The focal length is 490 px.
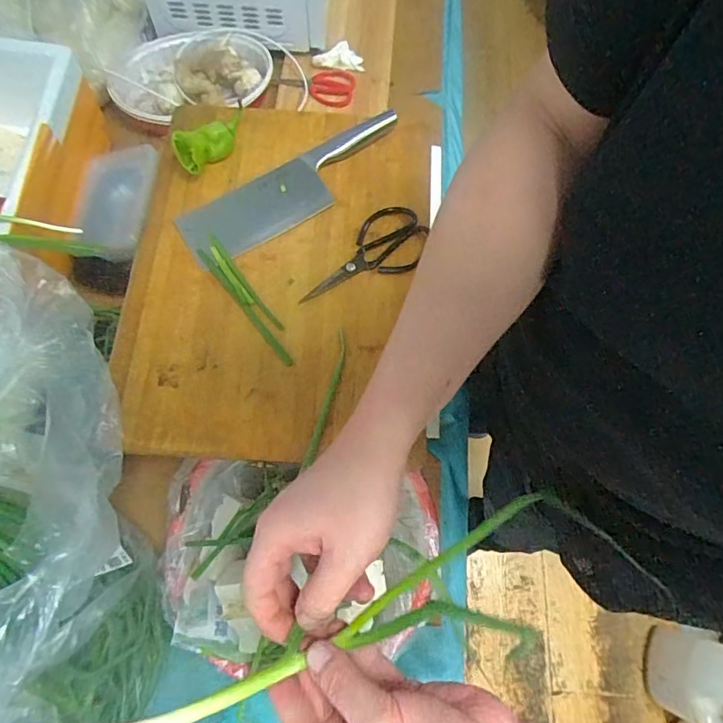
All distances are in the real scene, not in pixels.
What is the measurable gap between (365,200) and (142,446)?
1.276ft

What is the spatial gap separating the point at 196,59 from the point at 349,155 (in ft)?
1.454

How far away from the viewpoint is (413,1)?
945 millimetres

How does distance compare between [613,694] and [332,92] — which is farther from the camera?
[613,694]

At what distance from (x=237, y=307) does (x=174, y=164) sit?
21.7 cm

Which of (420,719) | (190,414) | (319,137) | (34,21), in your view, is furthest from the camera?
(34,21)

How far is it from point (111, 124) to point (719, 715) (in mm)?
1661

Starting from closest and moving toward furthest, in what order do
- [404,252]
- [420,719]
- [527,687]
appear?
[420,719] → [404,252] → [527,687]

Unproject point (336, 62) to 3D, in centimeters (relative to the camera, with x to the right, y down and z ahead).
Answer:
(-4.6, -54.4, 89.7)

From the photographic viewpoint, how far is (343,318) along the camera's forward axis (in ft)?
1.798

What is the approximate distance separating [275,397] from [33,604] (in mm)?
264

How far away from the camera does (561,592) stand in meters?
1.332

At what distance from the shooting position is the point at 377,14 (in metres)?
1.015

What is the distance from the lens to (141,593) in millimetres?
501

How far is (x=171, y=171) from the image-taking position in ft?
2.029

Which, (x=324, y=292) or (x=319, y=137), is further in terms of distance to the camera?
(x=319, y=137)

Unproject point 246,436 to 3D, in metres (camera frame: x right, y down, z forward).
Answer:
(-0.120, 0.079, 0.515)

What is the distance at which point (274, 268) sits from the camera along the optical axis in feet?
1.921

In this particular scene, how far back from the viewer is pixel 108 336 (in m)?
0.689

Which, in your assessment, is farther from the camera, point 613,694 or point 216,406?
point 613,694

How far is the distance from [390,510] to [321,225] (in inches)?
16.00

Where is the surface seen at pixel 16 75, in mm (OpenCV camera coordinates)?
(-481, -399, 687)

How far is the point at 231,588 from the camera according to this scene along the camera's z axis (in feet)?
1.563
